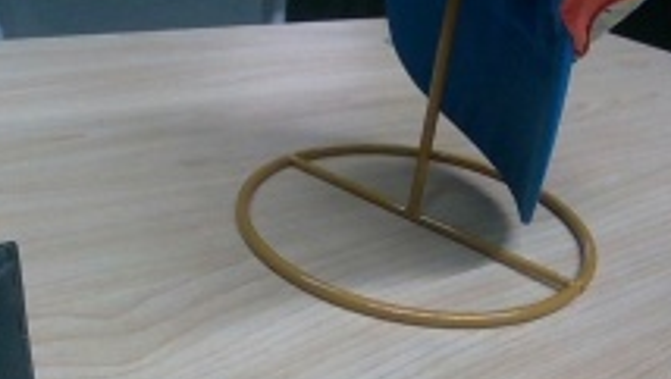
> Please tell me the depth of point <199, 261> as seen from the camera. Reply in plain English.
About 26.7 centimetres from the camera.
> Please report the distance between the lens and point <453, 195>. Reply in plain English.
About 34.6 centimetres.
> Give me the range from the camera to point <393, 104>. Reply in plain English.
About 46.3 centimetres from the camera.
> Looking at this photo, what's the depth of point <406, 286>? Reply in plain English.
About 26.6 centimetres.
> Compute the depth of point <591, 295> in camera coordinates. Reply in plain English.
Around 27.7 centimetres.
